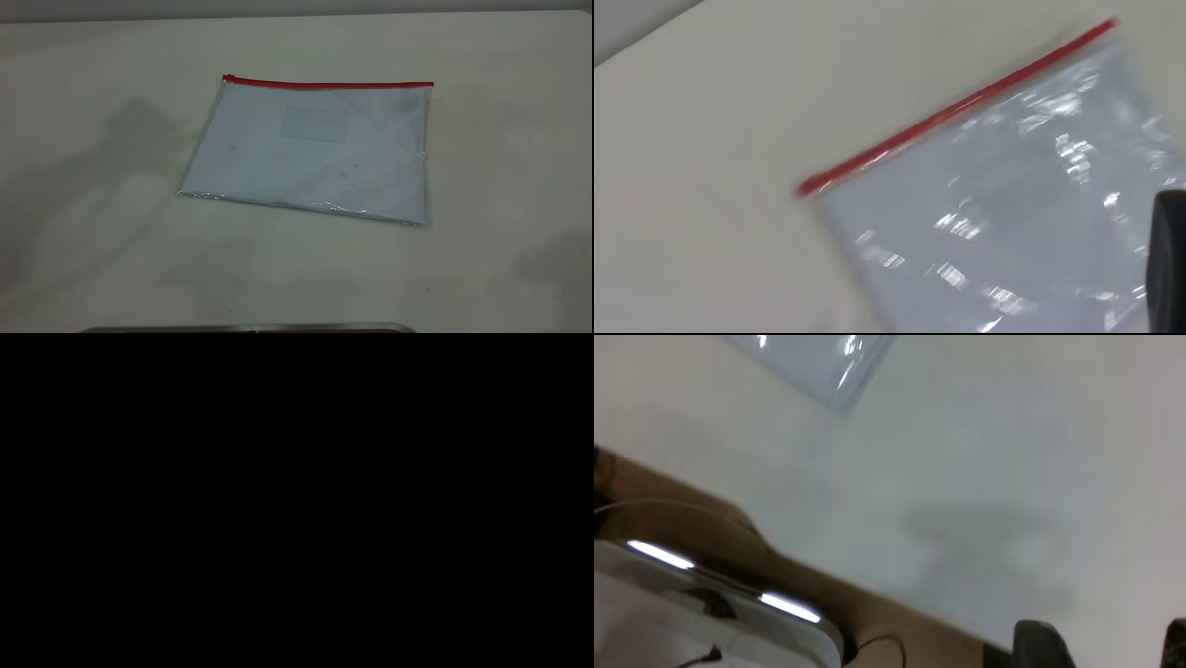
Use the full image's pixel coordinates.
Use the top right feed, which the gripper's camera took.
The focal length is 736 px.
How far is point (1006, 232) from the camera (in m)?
0.60
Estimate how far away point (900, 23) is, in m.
0.65
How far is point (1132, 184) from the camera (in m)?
0.65
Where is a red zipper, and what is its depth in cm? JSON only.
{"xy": [957, 105], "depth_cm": 63.1}
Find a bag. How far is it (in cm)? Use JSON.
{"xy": [1004, 223], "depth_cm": 60.6}
